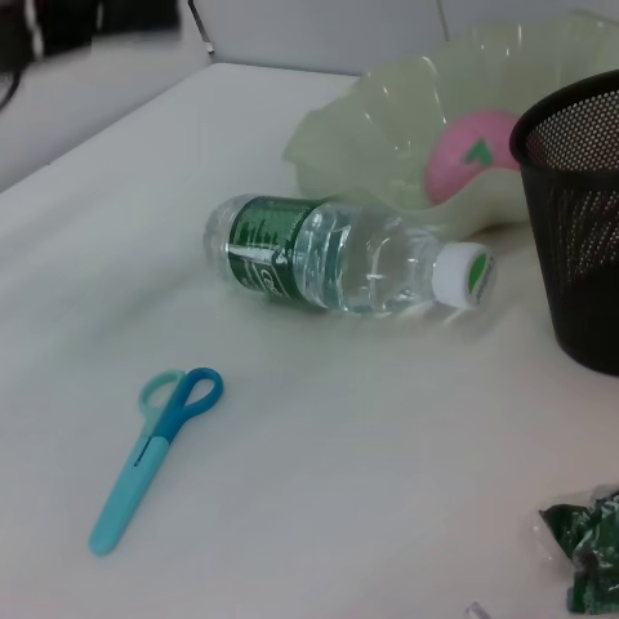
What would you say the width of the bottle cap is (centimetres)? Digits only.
3.0
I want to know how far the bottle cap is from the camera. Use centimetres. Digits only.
37.2
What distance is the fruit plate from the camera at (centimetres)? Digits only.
54.4
